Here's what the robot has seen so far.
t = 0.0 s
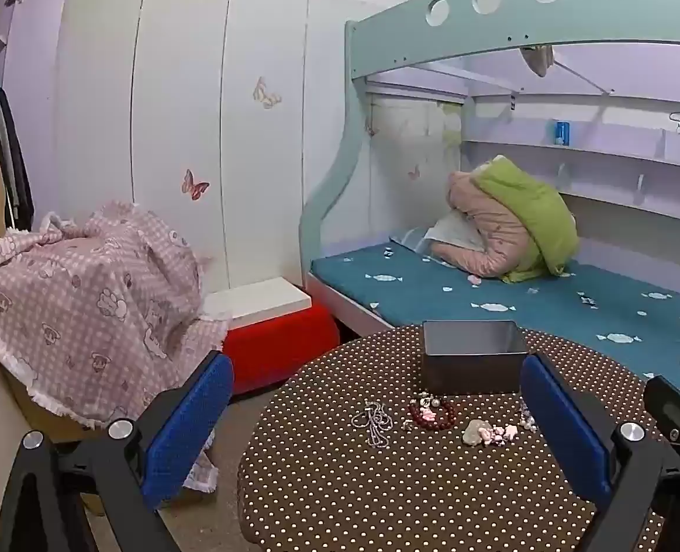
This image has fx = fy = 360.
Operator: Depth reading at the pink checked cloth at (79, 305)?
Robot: I'd say 64 cm.
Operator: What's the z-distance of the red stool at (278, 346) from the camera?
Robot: 145 cm from the camera.
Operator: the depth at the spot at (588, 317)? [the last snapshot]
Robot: Its depth is about 111 cm.
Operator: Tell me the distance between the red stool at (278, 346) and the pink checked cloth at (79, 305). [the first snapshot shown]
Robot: 89 cm or so.
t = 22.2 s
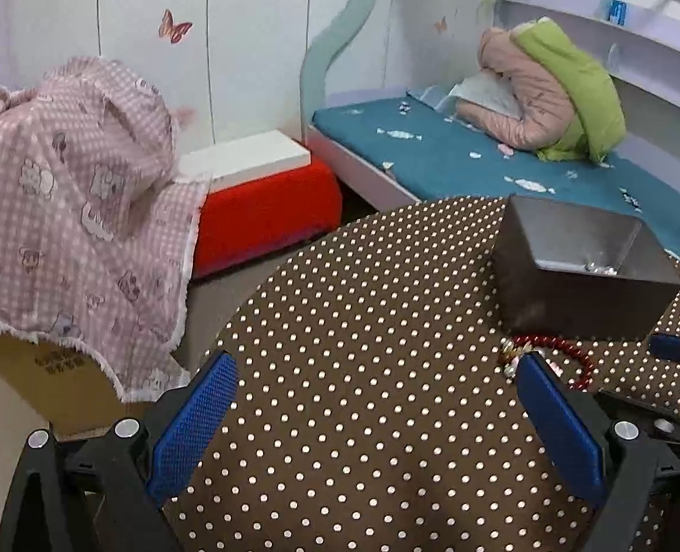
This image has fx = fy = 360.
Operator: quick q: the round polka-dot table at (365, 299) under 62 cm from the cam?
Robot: Yes.
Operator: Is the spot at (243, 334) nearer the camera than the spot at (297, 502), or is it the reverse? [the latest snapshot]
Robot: That's the spot at (297, 502).
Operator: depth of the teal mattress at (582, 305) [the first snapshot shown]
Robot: About 121 cm from the camera.
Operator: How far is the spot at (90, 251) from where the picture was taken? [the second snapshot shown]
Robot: Looks like 52 cm.
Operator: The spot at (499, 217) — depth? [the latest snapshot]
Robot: It's roughly 36 cm from the lens.
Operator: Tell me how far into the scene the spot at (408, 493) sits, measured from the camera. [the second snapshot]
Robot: Looks like 16 cm.
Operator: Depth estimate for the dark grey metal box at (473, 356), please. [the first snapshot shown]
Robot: It's about 43 cm away.
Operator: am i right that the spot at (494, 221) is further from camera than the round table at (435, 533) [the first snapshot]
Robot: Yes.
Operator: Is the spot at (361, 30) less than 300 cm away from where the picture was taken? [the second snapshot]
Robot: Yes.
